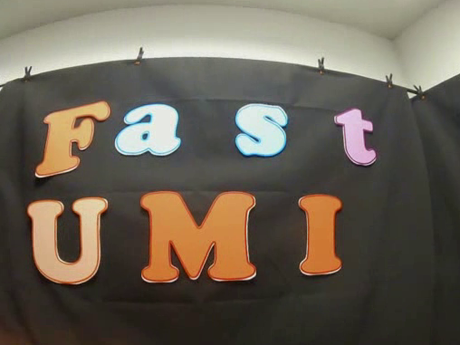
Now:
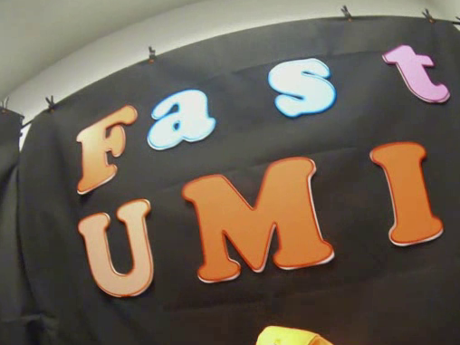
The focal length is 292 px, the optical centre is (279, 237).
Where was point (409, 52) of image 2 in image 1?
[357, 117]
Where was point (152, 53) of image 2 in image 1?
[140, 55]
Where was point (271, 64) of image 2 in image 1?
[241, 102]
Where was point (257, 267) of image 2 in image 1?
[193, 275]
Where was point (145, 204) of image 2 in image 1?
[103, 202]
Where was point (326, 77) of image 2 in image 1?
[283, 126]
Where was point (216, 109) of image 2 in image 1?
[184, 130]
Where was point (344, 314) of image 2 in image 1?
[253, 322]
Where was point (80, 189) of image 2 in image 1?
[38, 172]
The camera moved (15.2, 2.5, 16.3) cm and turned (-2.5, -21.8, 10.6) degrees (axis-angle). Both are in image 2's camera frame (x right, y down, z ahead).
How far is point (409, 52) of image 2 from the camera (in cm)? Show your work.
In image 1: (357, 117)
Lens distortion: too large to triangulate
Depth ≈ 77.1 cm
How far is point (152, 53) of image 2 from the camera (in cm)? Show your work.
In image 1: (140, 55)
Lens distortion: too large to triangulate
Depth ≈ 88.5 cm
